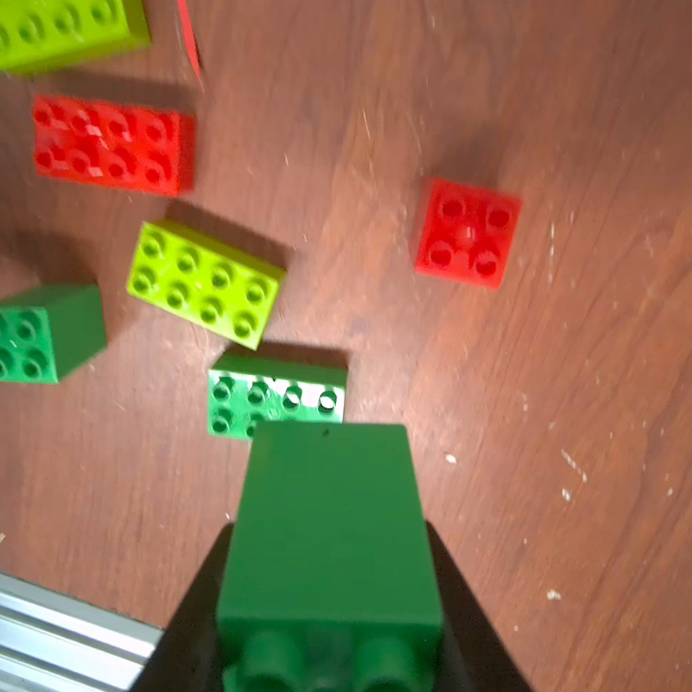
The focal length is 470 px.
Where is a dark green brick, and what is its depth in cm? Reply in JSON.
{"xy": [327, 614], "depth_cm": 6.4}
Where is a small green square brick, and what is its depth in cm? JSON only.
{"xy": [41, 329], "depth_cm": 19.4}
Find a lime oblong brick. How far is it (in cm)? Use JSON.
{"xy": [59, 10], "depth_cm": 17.9}
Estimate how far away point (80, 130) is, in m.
0.188
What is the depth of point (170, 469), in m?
0.248
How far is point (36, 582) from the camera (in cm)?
27.5
